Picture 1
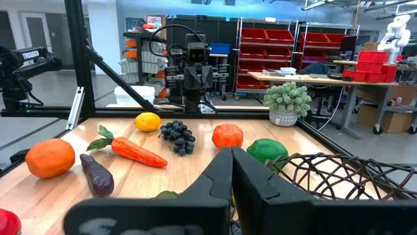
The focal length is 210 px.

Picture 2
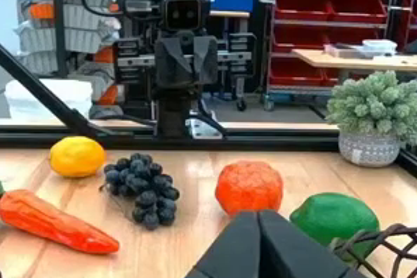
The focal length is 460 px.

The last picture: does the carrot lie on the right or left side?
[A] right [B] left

B

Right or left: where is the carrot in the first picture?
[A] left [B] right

A

